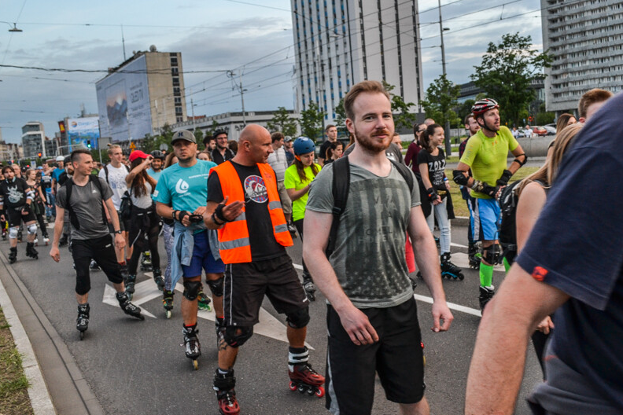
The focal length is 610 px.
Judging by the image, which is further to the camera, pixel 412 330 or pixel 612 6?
pixel 612 6

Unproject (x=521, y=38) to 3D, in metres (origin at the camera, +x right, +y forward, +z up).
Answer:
(11.30, 32.61, 9.13)

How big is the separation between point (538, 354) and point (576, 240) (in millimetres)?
2654

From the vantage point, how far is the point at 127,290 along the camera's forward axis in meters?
9.04

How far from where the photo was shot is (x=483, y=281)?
6435mm

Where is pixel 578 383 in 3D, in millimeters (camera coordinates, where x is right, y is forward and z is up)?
(524, 1164, -345)

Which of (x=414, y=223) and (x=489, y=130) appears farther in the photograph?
(x=489, y=130)

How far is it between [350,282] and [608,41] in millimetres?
49224

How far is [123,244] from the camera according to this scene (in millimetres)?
7774

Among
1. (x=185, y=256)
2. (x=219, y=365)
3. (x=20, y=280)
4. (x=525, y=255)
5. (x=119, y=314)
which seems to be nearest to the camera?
(x=525, y=255)

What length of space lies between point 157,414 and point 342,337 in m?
2.63

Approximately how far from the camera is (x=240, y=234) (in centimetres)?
468

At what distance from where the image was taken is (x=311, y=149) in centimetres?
721

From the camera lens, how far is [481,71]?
33.5 m

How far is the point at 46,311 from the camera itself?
29.6ft

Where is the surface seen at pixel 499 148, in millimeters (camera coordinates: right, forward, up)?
(2204, 7054, 685)

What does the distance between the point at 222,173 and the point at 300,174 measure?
284 cm

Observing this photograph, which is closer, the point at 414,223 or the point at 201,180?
the point at 414,223

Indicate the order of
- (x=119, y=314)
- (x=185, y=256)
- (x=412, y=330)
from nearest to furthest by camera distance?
(x=412, y=330) → (x=185, y=256) → (x=119, y=314)

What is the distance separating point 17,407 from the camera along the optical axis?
5.03 metres

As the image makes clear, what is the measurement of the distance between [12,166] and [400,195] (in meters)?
15.4

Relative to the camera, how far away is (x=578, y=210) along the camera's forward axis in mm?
1052

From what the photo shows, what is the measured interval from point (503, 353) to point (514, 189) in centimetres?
247
